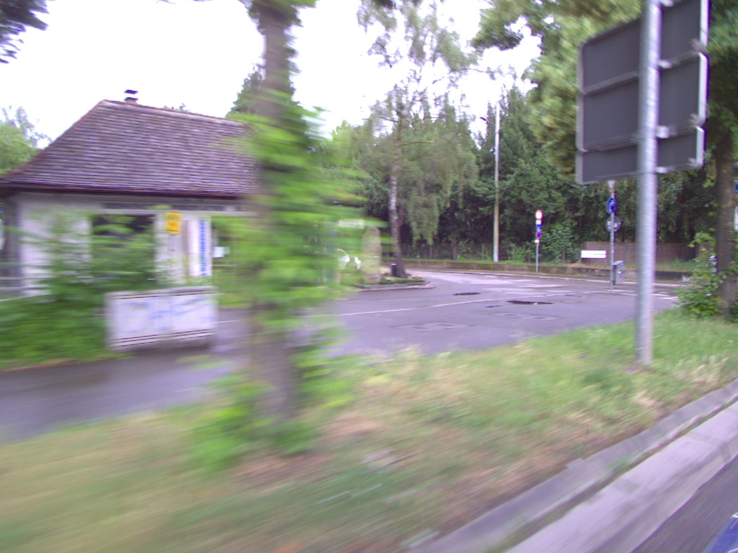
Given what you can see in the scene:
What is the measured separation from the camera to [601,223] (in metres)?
31.2

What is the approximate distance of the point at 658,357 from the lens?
22.2 ft

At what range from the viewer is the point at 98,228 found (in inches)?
259

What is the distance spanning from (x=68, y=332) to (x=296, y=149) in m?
4.64

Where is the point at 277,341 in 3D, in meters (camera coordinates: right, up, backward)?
(-1.43, -0.98, -7.81)

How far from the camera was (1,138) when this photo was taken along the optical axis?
5406 cm

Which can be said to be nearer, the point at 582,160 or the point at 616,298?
the point at 582,160

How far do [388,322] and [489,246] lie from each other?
101 ft

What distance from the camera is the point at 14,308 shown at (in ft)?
18.1

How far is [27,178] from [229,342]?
7.89m

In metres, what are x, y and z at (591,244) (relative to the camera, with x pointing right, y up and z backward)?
(13.38, 1.87, -31.24)

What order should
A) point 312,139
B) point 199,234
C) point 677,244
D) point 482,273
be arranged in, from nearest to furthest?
point 312,139 → point 199,234 → point 482,273 → point 677,244

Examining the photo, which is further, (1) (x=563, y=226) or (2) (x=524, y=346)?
(1) (x=563, y=226)

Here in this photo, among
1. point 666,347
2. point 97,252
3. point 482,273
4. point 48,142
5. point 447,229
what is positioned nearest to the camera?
point 97,252

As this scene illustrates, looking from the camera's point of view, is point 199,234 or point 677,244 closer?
point 199,234

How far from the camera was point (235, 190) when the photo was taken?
15.3m

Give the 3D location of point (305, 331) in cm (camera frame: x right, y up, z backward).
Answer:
(-114, -94, -893)

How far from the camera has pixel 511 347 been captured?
24.1ft

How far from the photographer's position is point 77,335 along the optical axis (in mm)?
6062

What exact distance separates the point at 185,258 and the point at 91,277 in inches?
165

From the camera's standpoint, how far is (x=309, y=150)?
3.22 meters

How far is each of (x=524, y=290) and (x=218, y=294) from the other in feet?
62.6

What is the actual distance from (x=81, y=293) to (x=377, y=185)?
34.3m
